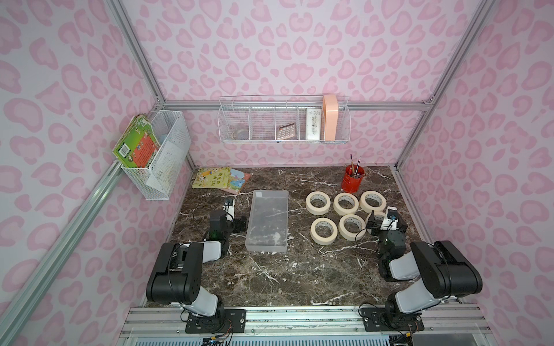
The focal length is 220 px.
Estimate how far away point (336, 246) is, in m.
0.928
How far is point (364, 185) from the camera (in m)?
1.144
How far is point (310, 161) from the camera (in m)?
1.249
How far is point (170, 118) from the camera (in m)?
1.017
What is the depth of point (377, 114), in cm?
103.6
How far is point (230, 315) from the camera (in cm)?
76.5
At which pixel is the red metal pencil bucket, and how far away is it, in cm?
(351, 183), 105.6 cm
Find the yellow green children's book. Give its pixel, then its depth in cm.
(219, 178), 118.0 cm
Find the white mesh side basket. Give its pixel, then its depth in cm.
(158, 181), 73.8 cm
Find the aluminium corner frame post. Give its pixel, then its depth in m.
(396, 168), 1.250 m
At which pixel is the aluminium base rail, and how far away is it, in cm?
(442, 325), 73.5 cm
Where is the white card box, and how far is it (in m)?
(313, 116), 0.938 m
